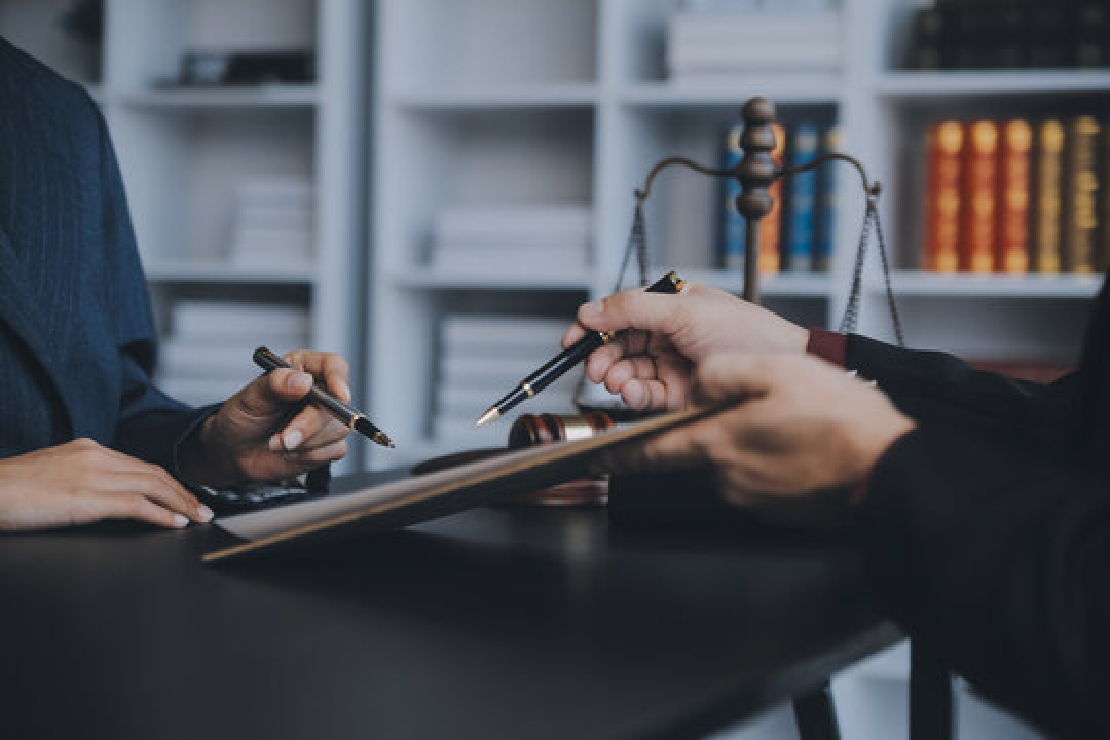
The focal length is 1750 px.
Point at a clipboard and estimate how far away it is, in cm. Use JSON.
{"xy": [434, 492], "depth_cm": 79.7}
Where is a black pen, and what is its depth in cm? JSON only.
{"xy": [568, 358], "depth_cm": 106.4}
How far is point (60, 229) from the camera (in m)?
1.20
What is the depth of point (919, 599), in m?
0.74
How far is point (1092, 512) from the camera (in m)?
0.72
